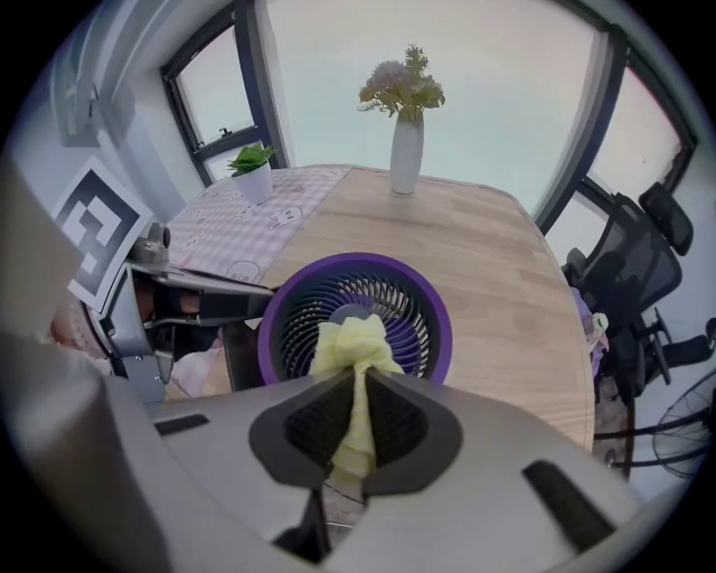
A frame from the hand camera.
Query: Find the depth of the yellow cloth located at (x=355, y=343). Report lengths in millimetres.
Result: 116 mm.
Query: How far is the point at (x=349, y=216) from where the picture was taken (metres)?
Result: 0.346 m.
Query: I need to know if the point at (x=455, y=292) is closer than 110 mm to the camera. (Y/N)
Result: N.
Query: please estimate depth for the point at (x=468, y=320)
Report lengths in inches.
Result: 8.2 in.
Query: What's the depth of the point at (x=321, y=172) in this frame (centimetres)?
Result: 51.1 cm.
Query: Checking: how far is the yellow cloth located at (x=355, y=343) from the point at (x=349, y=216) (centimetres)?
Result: 30.0 cm.
